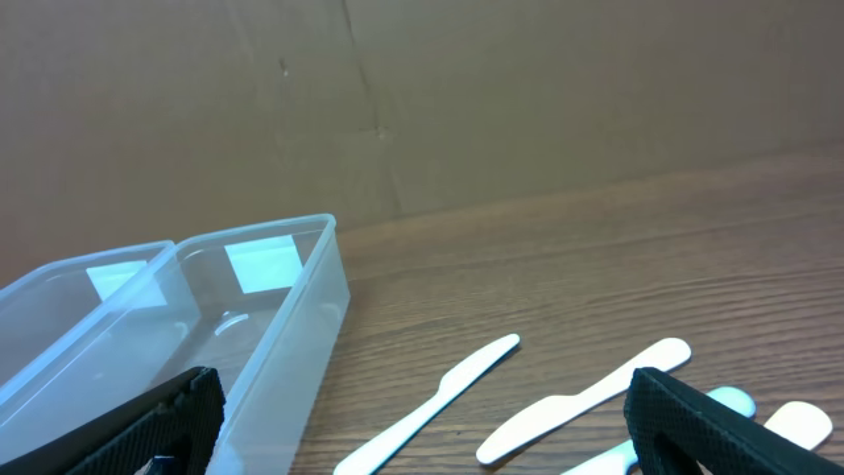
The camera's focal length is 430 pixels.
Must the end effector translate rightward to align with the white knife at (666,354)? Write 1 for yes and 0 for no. 1
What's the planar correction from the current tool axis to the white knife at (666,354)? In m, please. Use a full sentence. The in-plane displacement from the gripper axis to the white knife at (666,354) amounts to 0.181 meters to the right and 0.137 meters down.
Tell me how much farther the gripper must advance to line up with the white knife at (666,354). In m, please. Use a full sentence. Only counting the approach direction, the white knife at (666,354) is forward of the fingertip plane by 0.177 meters.
